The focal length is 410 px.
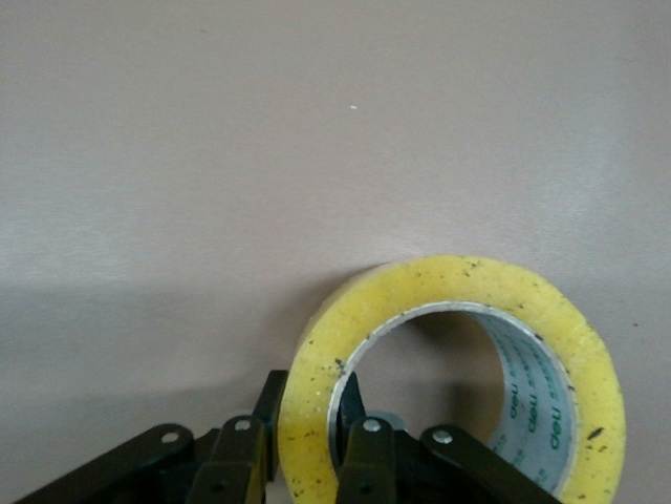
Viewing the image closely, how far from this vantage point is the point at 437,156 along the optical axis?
0.626ft

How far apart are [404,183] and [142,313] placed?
5.00 inches

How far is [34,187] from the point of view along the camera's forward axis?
6.47 inches

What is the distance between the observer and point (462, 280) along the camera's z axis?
13.2 centimetres

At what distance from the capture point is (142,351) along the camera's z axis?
16.6cm

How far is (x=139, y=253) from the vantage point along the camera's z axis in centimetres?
16.9

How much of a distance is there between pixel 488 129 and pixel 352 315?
124mm

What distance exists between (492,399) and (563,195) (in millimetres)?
104

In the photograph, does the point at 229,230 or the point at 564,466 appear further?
the point at 229,230

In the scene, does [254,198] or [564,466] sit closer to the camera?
[564,466]

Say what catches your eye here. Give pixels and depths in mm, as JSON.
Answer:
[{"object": "tape", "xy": [451, 399], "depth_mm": 183}]

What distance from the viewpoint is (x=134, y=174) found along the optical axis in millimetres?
171

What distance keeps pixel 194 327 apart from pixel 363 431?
8.9 centimetres

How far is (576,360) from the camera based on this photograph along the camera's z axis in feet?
0.429

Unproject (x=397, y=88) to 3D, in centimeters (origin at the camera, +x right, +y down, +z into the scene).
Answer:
(2.8, -7.9, 19.0)

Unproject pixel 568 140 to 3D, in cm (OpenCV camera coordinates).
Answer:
(11.5, -5.8, 20.2)

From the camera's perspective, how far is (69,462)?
0.159 m

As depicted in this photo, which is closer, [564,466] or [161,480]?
[161,480]
